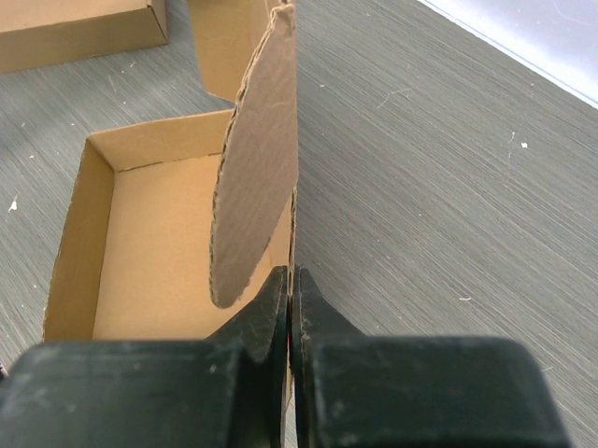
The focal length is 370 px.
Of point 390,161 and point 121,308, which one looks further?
point 390,161

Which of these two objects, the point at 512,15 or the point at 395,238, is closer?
the point at 395,238

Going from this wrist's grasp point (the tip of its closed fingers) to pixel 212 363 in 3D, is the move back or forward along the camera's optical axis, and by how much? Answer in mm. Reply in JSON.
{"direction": "back", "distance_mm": 116}

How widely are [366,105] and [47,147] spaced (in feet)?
1.370

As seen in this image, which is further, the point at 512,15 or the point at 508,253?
the point at 512,15

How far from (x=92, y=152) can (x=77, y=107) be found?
0.134 m

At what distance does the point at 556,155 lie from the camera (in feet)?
1.416

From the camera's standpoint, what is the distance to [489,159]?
0.434 meters

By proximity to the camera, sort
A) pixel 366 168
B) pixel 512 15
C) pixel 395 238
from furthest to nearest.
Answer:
1. pixel 512 15
2. pixel 366 168
3. pixel 395 238

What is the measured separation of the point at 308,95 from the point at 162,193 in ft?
0.738

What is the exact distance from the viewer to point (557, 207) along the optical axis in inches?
16.10

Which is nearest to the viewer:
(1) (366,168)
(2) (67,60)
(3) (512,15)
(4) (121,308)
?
(4) (121,308)

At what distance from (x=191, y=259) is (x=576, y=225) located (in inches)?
16.66

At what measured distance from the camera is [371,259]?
39.9 cm

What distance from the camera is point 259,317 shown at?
0.302 ft

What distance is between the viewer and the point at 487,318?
0.371 m

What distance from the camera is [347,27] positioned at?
20.44 inches

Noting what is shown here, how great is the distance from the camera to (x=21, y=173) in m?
0.459

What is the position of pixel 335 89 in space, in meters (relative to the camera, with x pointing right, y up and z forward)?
(0.055, 0.183, 0.482)

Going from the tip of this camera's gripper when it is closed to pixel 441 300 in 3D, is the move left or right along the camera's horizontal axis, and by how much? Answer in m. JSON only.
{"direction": "right", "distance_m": 0.155}

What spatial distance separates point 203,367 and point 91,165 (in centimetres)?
43.2

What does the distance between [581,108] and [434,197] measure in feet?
0.752

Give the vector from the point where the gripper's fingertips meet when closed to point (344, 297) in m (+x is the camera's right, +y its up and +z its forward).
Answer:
(0.055, -0.055, 0.236)

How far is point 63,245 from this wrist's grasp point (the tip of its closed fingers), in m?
0.278

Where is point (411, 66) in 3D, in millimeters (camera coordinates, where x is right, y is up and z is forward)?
(158, 217, 489)

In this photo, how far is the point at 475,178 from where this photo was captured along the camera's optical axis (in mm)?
426

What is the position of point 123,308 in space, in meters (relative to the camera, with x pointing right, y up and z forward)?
(-0.172, -0.081, 0.368)
